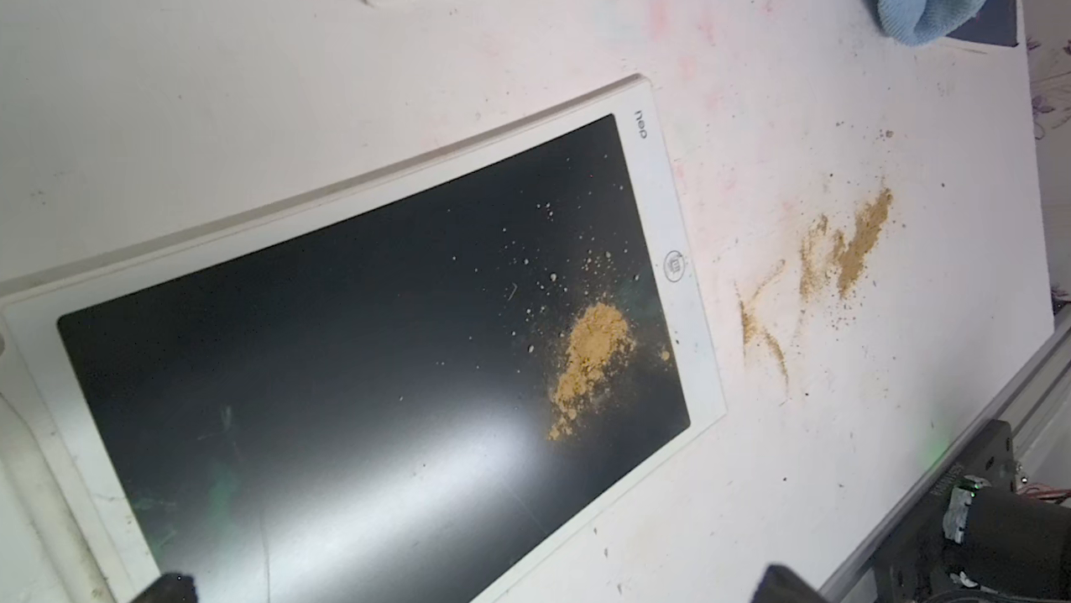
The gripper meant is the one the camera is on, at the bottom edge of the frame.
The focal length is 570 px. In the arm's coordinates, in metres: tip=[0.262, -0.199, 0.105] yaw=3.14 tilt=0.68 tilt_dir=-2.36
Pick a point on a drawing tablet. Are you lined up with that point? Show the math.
Drawing tablet: at (361, 436)
Spot straight below the gripper: (322, 444)
Gap right in the image ≈ 0.013 m
Gap up in the image ≈ 0.000 m
Image right, in the arm's axes = (cos(yaw), sin(yaw)) = (cos(3.14), sin(3.14)) = (-1.000, 0.002)
Image up, in the arm's axes = (-sin(yaw), cos(yaw)) = (-0.002, -1.000)
Move = gap right * image right + gap up * image up = 0.013 * (-1.000, 0.002) + 0.000 * (-0.002, -1.000) = (-0.013, 0.000) m
New position = tip + move = (0.262, -0.199) + (-0.013, 0.000) = (0.249, -0.199) m
Length of the move = sqrt((-0.013)^2 + 0.000^2) = 0.013 m
Lined up (within 0.02 m)? 0.013 < 0.02, so yes
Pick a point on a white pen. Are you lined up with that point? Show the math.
White pen: at (39, 479)
Spot straight below the gripper: (322, 444)
Gap right in the image ≈ -0.072 m
Gap up in the image ≈ 0.002 m
Image right, in the arm's axes = (cos(yaw), sin(yaw)) = (cos(3.14), sin(3.14)) = (-1.000, 0.002)
Image up, in the arm's axes = (-sin(yaw), cos(yaw)) = (-0.002, -1.000)
Move = gap right * image right + gap up * image up = -0.072 * (-1.000, 0.002) + 0.002 * (-0.002, -1.000) = (0.072, -0.002) m
New position = tip + move = (0.262, -0.199) + (0.072, -0.002) = (0.334, -0.201) m
Length of the move = sqrt(0.072^2 + (-0.002)^2) = 0.072 m
Lined up (within 0.02 m)? 0.072 >= 0.02, so no
